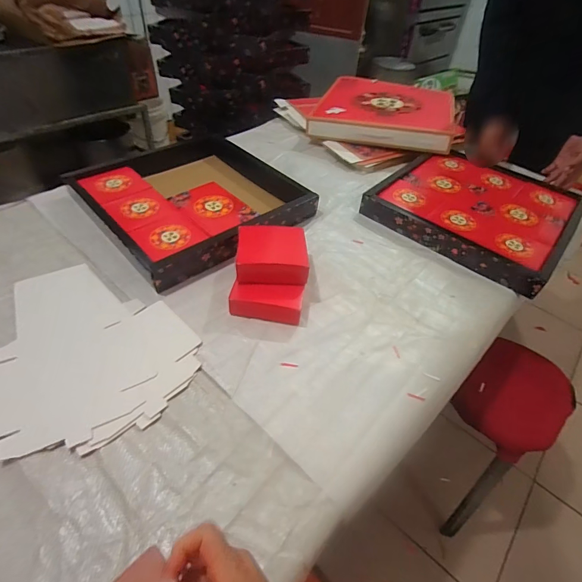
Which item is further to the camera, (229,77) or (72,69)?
(72,69)

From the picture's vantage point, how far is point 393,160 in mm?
1070

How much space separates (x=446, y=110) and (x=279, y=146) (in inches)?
21.15

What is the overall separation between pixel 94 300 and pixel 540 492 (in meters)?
1.25

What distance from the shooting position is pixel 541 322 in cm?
148.7

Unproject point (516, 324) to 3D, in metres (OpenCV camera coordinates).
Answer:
(0.975, 0.146, 1.541)

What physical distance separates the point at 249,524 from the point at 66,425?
28.4 centimetres

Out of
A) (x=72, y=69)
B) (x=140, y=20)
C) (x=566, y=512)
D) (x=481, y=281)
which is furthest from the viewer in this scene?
(x=140, y=20)

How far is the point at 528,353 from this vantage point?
2.893 ft

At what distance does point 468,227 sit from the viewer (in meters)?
0.81

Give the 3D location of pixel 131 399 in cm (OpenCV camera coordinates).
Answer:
(-23.5, 15.9, 52.4)

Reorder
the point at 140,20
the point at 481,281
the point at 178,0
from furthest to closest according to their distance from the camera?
the point at 140,20 > the point at 178,0 > the point at 481,281

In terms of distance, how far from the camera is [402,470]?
1.04m

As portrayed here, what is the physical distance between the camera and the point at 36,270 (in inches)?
27.07

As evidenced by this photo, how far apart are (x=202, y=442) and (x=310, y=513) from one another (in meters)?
0.17

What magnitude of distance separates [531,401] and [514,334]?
2.894ft

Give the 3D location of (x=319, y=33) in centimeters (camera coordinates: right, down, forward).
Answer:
(17.5, -156.5, 215.9)

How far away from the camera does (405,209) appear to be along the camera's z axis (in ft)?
2.69

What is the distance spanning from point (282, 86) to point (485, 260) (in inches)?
38.47

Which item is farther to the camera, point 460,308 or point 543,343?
point 543,343

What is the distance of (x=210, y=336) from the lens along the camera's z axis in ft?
2.01

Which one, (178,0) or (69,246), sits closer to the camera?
(69,246)

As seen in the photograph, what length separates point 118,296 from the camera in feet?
2.16
